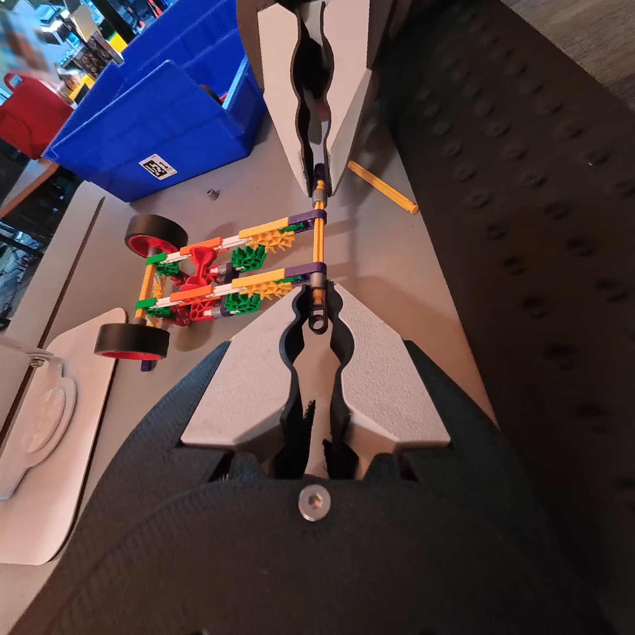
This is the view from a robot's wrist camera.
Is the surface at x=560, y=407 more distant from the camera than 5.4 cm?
yes
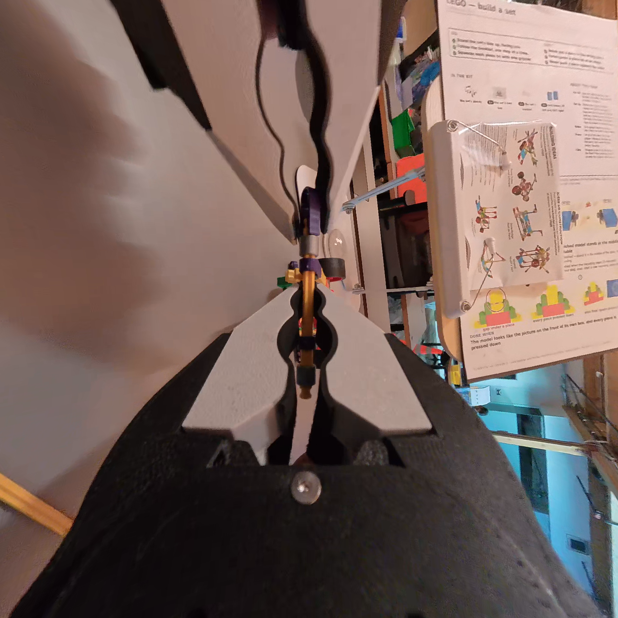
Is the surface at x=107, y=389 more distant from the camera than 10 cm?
yes
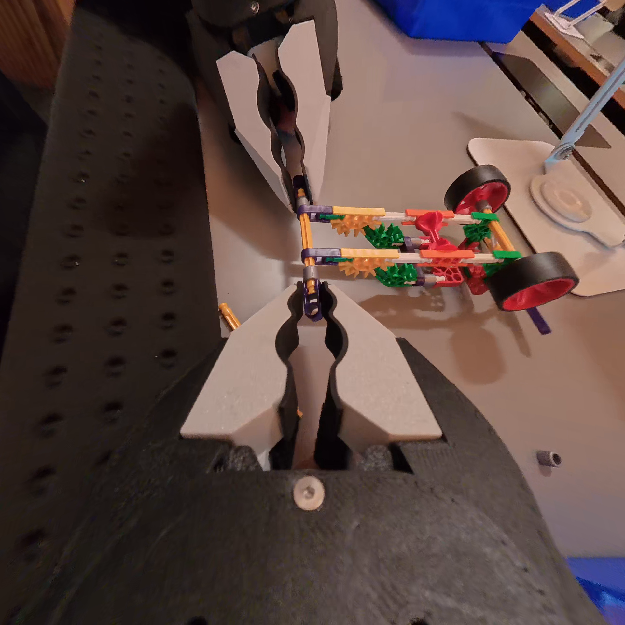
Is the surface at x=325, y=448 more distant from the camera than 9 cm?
yes
